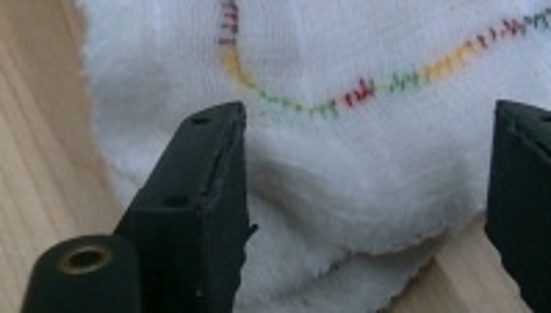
How much extra depth does point <425, 281> have over point <325, 142>?
A) 35 millimeters B) 22 millimeters C) 55 millimeters D) 86 millimeters
B
How much extra depth does point <228, 87> have over point <167, 311>?
A) 17 millimeters B) 5 millimeters C) 32 millimeters D) 9 millimeters
C
How much extra depth does point <447, 170> have over point <156, 228>?
A) 43 millimeters B) 9 millimeters C) 19 millimeters D) 4 millimeters
A
Tell me the distance from the camera to point <181, 67>.
A) 105 millimeters B) 157 millimeters
A
